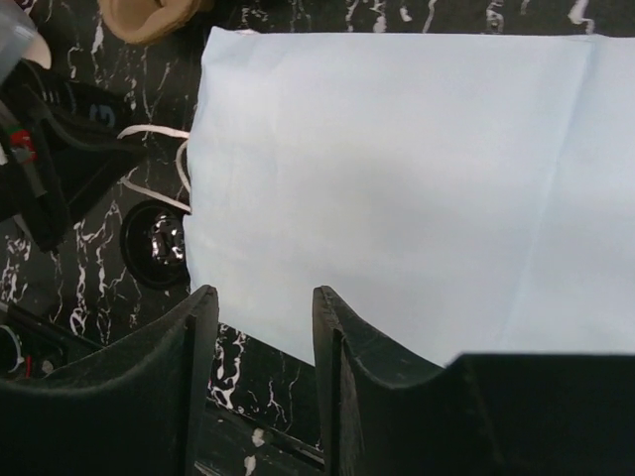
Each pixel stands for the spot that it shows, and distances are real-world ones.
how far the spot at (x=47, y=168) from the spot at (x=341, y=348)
0.202m.

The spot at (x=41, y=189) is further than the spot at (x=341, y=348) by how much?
0.130m.

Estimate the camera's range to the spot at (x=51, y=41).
0.462m.

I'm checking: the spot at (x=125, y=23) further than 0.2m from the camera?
Yes.

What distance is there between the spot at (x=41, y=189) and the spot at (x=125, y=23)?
0.216m.

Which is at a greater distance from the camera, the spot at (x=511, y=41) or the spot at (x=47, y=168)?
The spot at (x=511, y=41).

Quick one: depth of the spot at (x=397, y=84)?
0.329m.

